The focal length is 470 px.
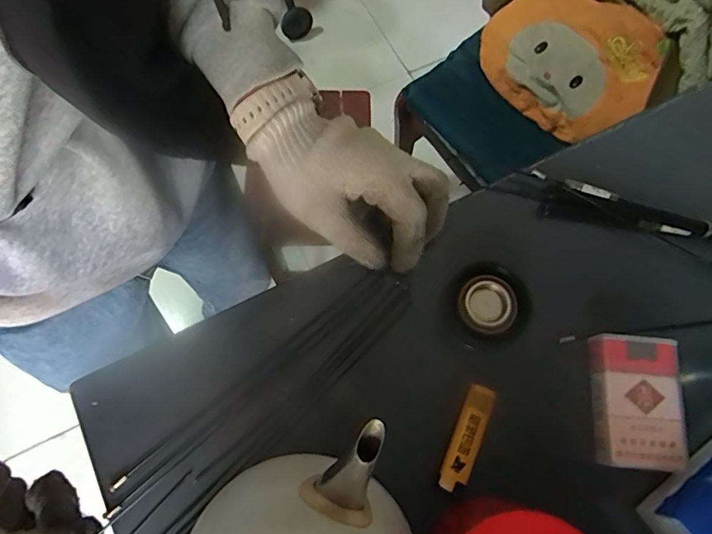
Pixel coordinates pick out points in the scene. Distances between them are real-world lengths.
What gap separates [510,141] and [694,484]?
0.81 m

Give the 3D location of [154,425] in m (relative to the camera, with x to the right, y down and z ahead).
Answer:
(-0.147, 0.116, 0.342)

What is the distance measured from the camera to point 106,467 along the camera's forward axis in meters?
0.32

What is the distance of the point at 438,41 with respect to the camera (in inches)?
62.79

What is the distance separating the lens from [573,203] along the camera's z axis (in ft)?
1.29

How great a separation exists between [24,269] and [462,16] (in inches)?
63.29

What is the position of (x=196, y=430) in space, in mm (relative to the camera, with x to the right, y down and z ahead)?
(-117, 120, 343)

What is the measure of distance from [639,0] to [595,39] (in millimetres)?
97

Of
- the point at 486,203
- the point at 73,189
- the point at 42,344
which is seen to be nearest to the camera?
the point at 73,189

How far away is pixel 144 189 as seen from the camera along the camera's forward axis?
1.278 ft

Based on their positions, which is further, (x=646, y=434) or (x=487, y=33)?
(x=487, y=33)

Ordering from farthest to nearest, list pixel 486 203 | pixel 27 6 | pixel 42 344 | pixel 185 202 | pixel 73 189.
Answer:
pixel 42 344 → pixel 185 202 → pixel 486 203 → pixel 73 189 → pixel 27 6

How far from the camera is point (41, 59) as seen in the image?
0.19 metres

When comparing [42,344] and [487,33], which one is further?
[487,33]

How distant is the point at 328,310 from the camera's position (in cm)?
37.9

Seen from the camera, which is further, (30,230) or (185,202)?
(185,202)

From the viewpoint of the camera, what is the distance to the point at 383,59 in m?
1.64

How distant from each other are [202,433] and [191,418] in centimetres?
1.5

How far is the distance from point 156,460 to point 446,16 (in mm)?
1675

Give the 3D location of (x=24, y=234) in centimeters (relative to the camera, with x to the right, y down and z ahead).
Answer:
(-24.7, -2.4, 34.8)

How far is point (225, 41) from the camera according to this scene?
1.106 ft

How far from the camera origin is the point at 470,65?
1054 mm

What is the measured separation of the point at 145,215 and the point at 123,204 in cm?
2.0
